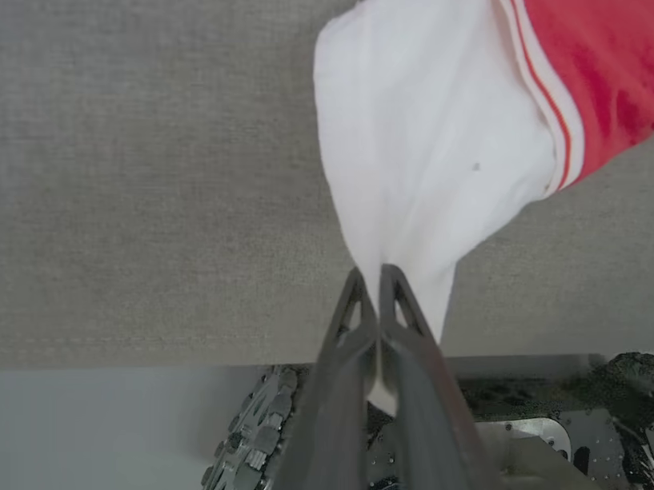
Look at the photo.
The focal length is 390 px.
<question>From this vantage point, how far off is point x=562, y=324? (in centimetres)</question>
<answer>21.5 cm.</answer>
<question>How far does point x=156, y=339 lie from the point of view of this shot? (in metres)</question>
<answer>0.197 m.</answer>
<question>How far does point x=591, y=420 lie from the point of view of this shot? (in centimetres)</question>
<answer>45.2 cm.</answer>
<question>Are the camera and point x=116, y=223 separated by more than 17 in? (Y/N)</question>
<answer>N.</answer>
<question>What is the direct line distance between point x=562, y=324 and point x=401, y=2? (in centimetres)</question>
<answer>19.2 cm.</answer>
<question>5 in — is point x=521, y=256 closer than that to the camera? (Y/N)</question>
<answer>N.</answer>
